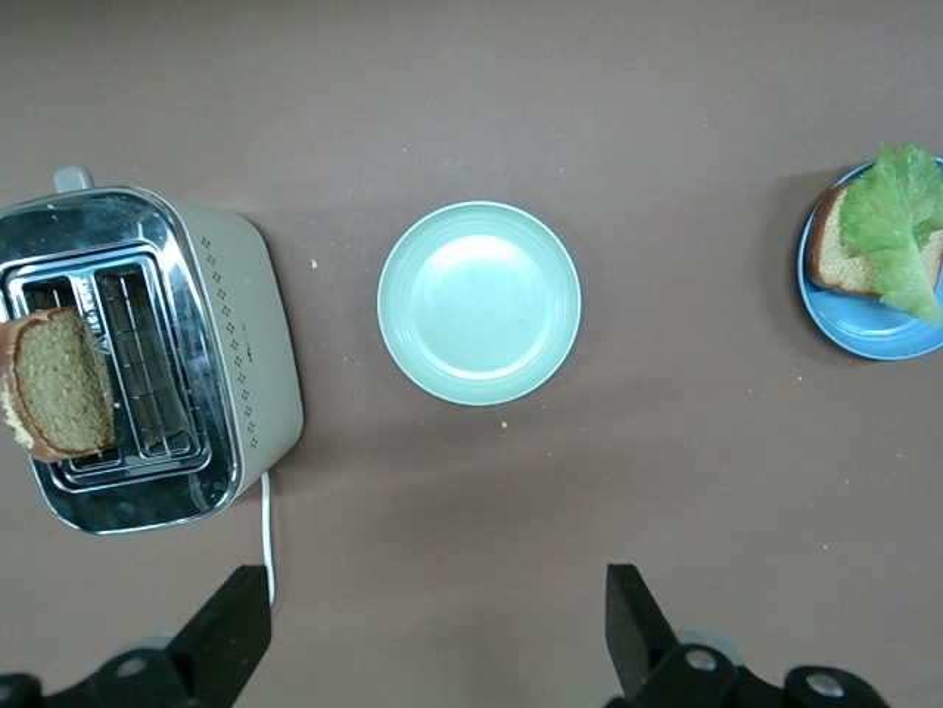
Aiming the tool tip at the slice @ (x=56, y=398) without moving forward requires 11in left and 1in up.
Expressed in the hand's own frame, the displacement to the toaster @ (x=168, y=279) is 8in left, 4in up and 10in forward.
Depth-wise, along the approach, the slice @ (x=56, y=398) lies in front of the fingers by 9in.
